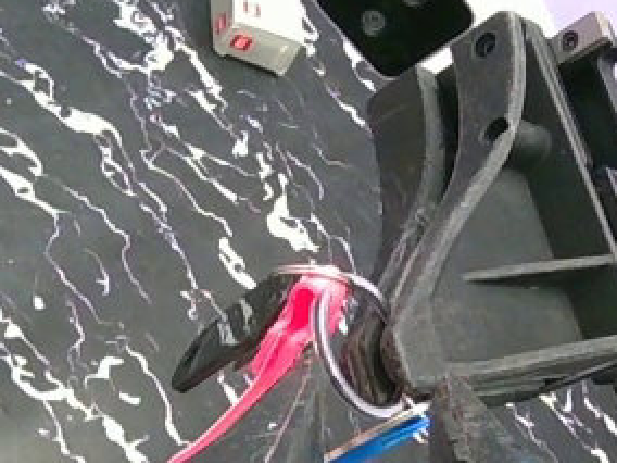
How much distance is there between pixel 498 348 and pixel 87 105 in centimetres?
39.7

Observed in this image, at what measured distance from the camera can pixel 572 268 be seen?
20.5cm

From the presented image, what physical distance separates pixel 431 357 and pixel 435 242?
3.0 centimetres

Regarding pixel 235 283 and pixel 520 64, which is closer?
pixel 520 64

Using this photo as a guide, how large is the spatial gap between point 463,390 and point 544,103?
12.5 centimetres

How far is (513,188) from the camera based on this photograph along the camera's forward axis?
222 mm

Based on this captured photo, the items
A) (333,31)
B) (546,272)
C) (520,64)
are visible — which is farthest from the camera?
(333,31)

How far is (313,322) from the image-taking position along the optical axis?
0.530 ft

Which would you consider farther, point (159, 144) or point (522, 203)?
point (159, 144)

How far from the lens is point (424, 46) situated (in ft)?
0.941

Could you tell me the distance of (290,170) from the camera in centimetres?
59.0

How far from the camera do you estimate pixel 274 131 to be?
23.60 inches

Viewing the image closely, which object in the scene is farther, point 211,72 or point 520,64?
point 211,72

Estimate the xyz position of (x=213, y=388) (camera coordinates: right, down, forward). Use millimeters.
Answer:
(-52, 88, 482)

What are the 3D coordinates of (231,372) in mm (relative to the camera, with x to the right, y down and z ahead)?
(-43, 81, 492)

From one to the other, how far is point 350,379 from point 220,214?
37.8 cm

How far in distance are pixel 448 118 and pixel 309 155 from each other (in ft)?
1.190

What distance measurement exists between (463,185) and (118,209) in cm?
33.5

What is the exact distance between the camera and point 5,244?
45.8 cm

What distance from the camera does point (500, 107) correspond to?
0.219 metres

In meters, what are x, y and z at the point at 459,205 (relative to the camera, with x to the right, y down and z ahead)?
(0.035, -0.006, 0.195)

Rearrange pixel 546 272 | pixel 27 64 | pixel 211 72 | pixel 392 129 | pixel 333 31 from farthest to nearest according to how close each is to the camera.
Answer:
pixel 333 31
pixel 211 72
pixel 27 64
pixel 392 129
pixel 546 272

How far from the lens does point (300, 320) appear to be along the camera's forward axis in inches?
6.45
